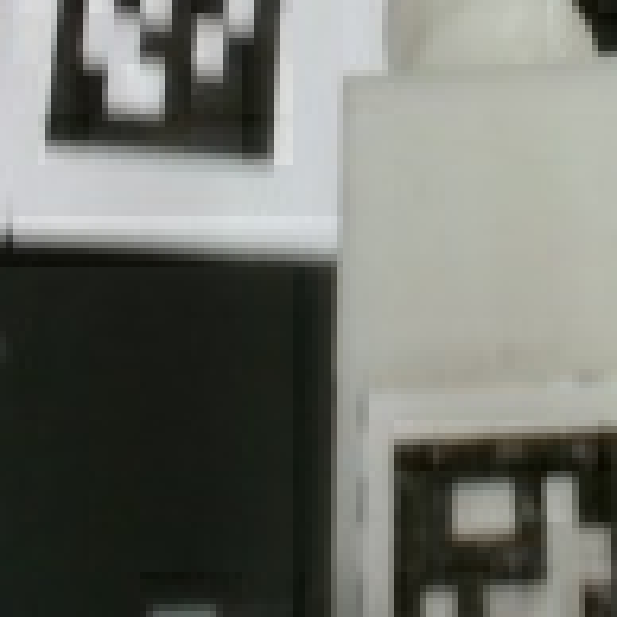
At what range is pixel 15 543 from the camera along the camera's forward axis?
0.696 feet

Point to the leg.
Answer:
(524, 346)

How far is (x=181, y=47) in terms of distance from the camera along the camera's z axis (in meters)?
0.223

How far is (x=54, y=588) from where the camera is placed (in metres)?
0.210

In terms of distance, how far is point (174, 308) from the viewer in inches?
8.48

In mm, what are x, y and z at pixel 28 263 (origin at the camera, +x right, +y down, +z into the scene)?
(-57, -6, 220)

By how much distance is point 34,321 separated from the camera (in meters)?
0.218

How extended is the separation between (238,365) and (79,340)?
0.033 metres

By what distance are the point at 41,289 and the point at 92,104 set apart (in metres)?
0.024

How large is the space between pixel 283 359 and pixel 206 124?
0.034 m

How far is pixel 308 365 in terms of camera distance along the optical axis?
0.210m

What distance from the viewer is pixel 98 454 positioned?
21.3cm

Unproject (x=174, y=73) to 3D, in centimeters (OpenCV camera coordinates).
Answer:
(-2.9, -2.9, 22.2)

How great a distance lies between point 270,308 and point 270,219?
0.011 meters

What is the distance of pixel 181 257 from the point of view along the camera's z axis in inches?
8.53
